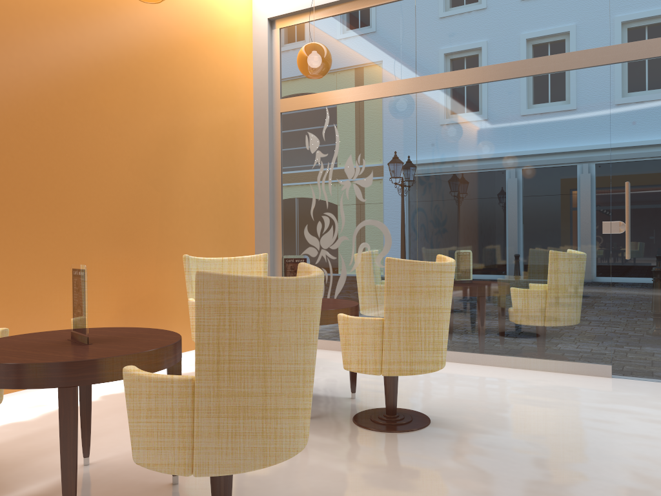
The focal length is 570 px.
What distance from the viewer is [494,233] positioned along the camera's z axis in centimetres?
502

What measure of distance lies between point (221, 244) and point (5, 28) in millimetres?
2620

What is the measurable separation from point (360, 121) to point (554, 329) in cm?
264

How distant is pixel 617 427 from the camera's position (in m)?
3.36

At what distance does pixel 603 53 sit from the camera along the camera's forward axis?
4566 mm

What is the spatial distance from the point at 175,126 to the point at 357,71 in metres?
1.86

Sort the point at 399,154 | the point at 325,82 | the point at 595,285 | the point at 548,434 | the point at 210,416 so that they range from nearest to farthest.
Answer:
the point at 210,416
the point at 548,434
the point at 595,285
the point at 399,154
the point at 325,82

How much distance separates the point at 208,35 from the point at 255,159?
4.36 feet

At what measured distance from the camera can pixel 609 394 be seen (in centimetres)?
407

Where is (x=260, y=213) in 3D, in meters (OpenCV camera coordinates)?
(-0.76, -0.37, 6.18)

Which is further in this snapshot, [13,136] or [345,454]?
[13,136]

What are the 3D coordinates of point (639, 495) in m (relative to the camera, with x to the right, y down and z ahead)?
(1.33, 1.06, 2.46)

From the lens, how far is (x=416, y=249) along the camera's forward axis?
212 inches

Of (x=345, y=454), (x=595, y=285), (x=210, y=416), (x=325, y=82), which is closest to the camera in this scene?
(x=210, y=416)

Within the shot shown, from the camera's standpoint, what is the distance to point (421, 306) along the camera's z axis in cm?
319

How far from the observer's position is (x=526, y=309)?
4.89m

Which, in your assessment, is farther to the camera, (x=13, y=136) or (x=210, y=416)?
(x=13, y=136)

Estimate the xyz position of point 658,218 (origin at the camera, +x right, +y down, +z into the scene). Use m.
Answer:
(2.52, -0.23, 4.40)

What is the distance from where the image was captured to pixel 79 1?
14.3ft

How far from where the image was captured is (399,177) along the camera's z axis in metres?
5.46

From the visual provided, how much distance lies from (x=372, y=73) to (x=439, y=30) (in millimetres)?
735

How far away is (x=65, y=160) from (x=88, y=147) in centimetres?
24

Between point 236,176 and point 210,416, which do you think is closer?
point 210,416
